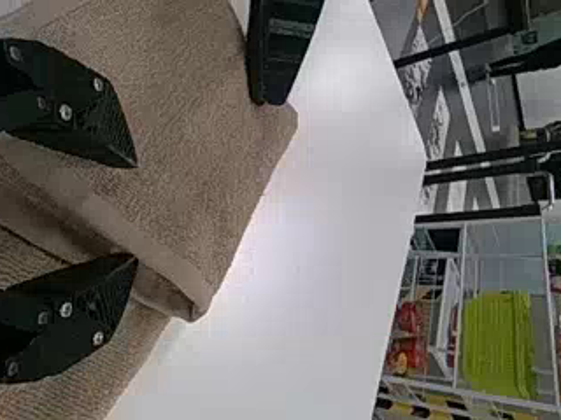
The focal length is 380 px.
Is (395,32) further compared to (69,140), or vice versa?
(395,32)

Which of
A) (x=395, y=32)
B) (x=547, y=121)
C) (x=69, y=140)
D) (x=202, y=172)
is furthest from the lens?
(x=547, y=121)

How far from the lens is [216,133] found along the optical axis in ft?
0.84

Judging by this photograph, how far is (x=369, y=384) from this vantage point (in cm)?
43.7

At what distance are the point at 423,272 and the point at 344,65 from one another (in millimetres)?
2138

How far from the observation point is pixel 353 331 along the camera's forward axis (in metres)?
0.42

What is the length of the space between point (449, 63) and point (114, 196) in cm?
537.3

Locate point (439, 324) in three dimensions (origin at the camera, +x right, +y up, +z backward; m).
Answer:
(0.758, -0.550, -1.838)

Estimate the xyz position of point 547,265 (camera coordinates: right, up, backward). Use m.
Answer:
(0.967, -0.200, -1.394)

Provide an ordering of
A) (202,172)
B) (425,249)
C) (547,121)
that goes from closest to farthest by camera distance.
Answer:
(202,172) → (425,249) → (547,121)

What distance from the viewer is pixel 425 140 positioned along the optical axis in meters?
3.62

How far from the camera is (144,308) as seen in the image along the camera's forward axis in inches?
8.33

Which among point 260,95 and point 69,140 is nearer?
point 69,140

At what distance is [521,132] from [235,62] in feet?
29.43

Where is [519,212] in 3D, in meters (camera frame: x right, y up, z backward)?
(1.114, -0.012, -1.792)

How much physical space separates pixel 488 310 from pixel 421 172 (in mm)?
997

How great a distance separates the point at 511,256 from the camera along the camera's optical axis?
6.070 feet

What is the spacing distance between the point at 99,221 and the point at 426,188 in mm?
3597

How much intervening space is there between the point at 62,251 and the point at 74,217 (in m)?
0.02

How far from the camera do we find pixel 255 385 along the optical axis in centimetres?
28.7

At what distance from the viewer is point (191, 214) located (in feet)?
0.76

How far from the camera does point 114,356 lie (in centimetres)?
19.8

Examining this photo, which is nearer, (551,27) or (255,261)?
(255,261)
